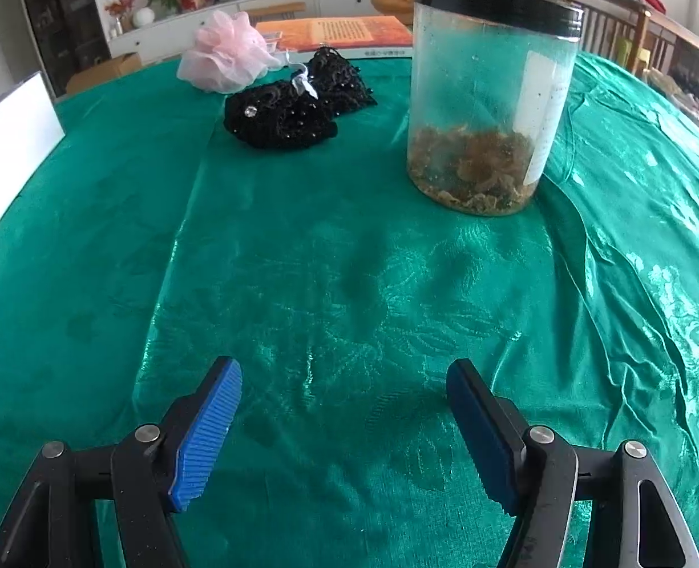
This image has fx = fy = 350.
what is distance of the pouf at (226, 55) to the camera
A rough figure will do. 262 millimetres.
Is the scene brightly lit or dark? Brightly lit
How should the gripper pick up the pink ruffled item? Gently, since it's soft and squashes easily
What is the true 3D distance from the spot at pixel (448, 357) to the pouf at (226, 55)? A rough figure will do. 313 millimetres.
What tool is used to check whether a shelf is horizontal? A spirit level
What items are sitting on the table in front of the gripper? Clear jar, pink puff, black sparkly item, orange book
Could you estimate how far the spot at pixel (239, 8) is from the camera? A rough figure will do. 1924 millimetres.
